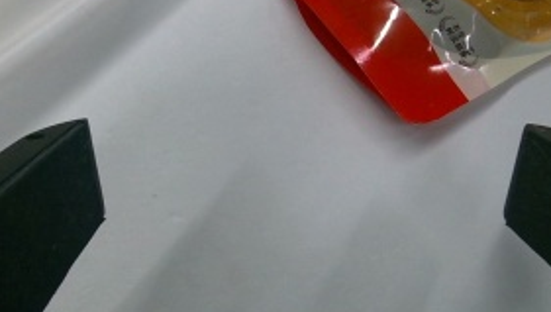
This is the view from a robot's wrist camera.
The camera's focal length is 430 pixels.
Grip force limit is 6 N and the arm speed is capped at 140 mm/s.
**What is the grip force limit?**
The grip force limit is 6 N.

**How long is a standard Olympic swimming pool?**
A standard Olympic swimming pool is 50 metres long.

**Estimate the real-world distance between the point at (x=20, y=89) and the pouch @ (x=448, y=0).**
roughly 15.2 cm

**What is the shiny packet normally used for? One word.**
Packaging

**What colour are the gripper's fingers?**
The gripper's fingers are black.

**Is the pouch @ (x=448, y=0) nearer than 30 cm to the camera or not?**
yes

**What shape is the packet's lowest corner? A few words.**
Slightly rounded

